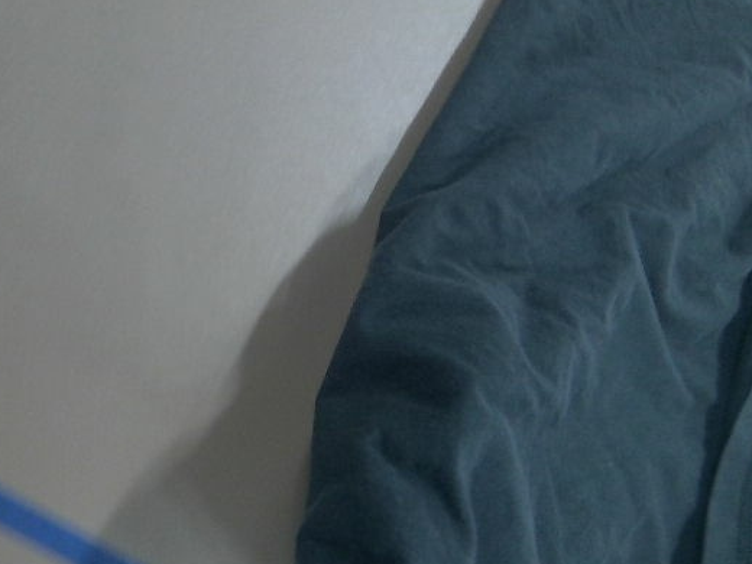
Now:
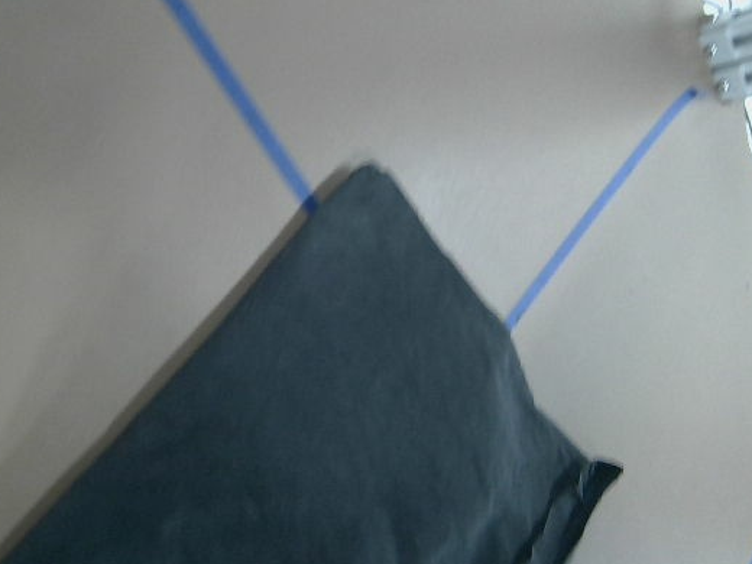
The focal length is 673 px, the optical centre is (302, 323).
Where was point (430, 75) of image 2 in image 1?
out of view
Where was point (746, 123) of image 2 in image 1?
out of view
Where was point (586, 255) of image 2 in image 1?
out of view
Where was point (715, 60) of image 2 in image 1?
out of view
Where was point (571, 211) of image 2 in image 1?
out of view
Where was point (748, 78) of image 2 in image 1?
out of view
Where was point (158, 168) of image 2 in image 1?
out of view
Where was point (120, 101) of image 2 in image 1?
out of view
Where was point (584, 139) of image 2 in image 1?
out of view
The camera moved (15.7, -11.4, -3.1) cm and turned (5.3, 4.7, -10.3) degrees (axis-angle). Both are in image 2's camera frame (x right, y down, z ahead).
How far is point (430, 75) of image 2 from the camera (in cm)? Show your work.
Same point in image 1: out of view, so can't triangulate
Depth by eye ~ 39.8 cm
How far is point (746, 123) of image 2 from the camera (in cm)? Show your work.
Same point in image 1: out of view, so can't triangulate
Depth by eye ~ 58.2 cm
